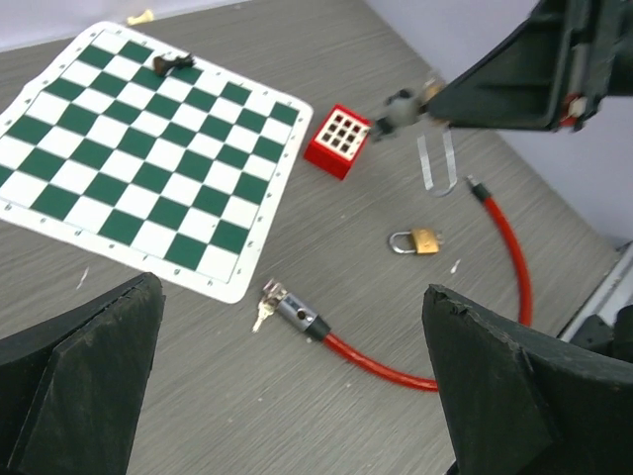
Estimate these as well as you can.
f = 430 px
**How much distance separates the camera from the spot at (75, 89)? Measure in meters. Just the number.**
0.526

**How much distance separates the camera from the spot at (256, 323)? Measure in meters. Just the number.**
0.455

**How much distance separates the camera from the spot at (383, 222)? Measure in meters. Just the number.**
0.577

